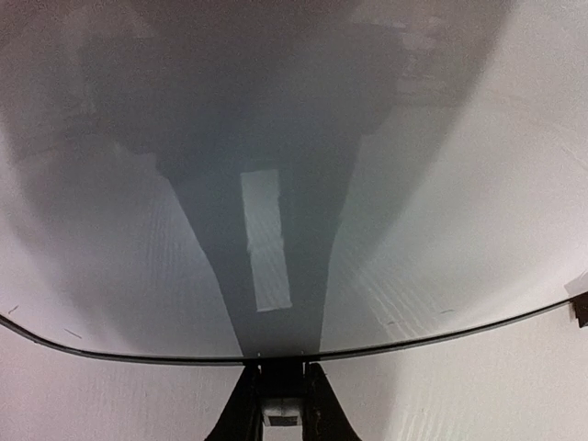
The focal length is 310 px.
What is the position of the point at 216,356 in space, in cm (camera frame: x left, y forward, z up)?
(2.3, 9.7, -4.8)

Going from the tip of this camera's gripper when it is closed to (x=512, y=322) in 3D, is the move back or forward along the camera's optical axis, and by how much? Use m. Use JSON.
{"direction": "forward", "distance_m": 0.023}

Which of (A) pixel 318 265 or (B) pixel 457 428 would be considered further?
(B) pixel 457 428

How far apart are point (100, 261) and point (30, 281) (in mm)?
31

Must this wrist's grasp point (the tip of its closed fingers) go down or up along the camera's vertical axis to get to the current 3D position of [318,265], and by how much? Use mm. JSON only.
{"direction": "up", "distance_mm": 42}

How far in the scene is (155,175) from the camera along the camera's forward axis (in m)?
0.043

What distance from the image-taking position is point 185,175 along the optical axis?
0.043 metres

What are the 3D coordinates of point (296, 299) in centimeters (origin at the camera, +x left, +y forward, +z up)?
(-0.2, 6.8, -1.9)

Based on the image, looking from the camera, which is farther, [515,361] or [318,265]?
[515,361]

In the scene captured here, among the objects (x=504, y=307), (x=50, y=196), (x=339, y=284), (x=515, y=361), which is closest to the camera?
(x=50, y=196)

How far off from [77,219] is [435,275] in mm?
76

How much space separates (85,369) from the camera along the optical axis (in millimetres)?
103

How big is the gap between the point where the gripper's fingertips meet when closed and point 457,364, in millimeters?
80

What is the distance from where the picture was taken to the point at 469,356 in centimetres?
11.5

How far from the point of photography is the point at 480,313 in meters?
0.087

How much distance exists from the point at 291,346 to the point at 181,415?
59mm

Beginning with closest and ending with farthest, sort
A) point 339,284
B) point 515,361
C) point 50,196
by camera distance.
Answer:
point 50,196 → point 339,284 → point 515,361

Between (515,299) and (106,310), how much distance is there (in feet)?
0.414

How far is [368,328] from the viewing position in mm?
84

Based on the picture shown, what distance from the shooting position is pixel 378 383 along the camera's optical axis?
0.109 meters

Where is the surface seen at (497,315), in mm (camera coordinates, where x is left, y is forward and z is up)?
(-77, 92, -36)

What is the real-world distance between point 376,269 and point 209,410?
0.091 metres

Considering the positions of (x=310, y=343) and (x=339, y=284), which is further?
(x=310, y=343)

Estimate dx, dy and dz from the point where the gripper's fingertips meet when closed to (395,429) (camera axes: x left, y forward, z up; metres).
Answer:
(-0.044, 0.008, -0.036)

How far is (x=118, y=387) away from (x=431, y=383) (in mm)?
132

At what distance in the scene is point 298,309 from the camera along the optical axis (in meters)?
0.072

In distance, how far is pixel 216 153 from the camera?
41mm
